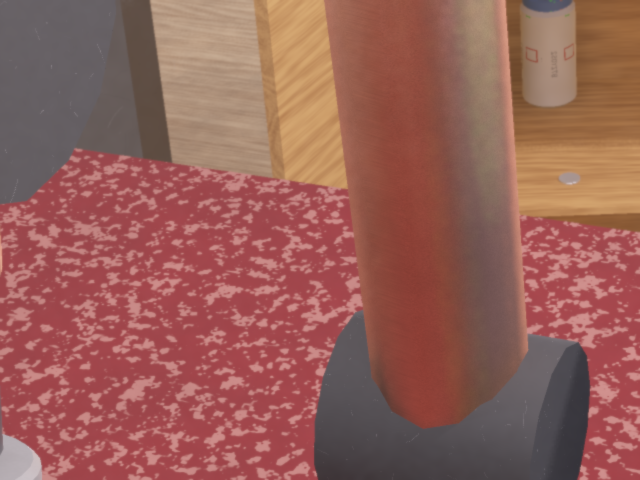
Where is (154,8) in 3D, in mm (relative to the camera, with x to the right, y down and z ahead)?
(-289, -404, 3510)

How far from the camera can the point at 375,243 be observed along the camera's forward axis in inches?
31.98

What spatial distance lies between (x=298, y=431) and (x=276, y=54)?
72.2cm

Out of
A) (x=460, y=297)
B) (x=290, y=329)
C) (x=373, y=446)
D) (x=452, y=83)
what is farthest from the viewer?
(x=290, y=329)

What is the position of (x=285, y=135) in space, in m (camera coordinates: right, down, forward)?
(-0.031, -0.095, 1.832)

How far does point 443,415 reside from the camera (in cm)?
85.4

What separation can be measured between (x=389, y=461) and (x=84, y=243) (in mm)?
486

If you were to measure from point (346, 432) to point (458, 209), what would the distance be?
5.22 inches

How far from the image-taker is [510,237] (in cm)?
82.0

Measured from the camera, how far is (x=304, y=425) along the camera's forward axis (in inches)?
44.24

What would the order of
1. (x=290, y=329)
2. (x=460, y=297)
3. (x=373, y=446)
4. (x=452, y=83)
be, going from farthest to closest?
1. (x=290, y=329)
2. (x=373, y=446)
3. (x=460, y=297)
4. (x=452, y=83)

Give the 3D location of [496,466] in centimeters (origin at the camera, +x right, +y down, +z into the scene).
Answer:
(7.5, 9.6, 84.9)

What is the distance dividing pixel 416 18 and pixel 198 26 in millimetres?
2720

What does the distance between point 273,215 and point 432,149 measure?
55.3cm

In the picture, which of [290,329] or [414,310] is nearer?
[414,310]

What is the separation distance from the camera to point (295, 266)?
1265mm

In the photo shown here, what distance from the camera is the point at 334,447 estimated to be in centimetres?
87.8

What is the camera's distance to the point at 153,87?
220.9 cm

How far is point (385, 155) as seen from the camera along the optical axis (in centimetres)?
78.0

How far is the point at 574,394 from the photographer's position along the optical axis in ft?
2.933

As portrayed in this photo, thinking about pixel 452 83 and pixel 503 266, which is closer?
pixel 452 83

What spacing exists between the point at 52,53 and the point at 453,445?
420 mm

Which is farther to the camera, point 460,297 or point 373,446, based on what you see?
point 373,446
